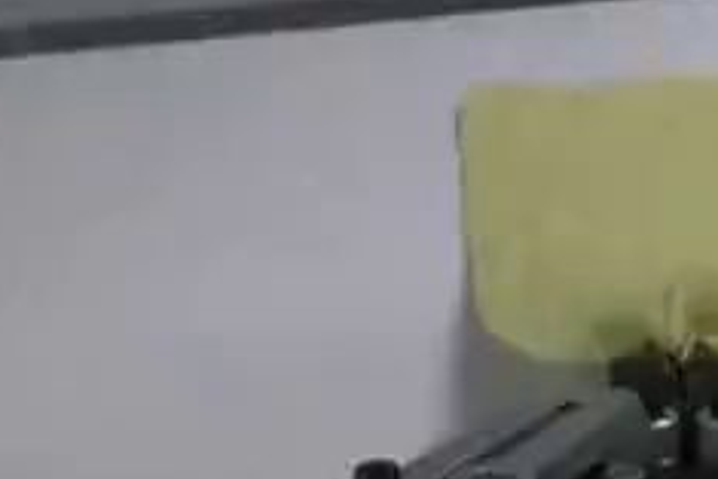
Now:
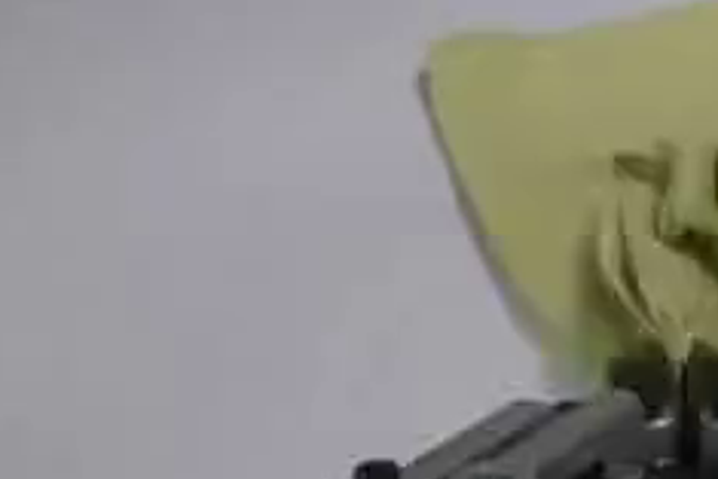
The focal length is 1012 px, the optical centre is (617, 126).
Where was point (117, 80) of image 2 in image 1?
[129, 215]
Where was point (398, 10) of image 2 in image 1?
[382, 157]
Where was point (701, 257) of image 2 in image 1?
hidden
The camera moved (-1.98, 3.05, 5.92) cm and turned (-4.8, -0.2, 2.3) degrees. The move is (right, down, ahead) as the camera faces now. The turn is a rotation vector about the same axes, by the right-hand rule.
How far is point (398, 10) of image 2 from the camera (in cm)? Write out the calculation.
Match in image 1: (382, 157)
Lens distortion: small
With the camera's turn undone = (382, 157) rotated by (4.8, 0.2, -2.3) degrees = (385, 82)
Parallax in y = 82 − 10 = 72 px
Pixels from centre = 82 − 126 = -44 px
Depth = (focal length × move down − pixels from centre × move ahead) ÷ parallax = (1012 × 3.05 − (-44) × 5.92) ÷ 72 = (3086.6 − (-260.48)) ÷ 72 = 3347.08 ÷ 72 = 46.5 cm
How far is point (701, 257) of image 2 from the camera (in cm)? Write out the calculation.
Match in image 1: hidden, so can't triangulate
Depth by eye ≈ 27.1 cm
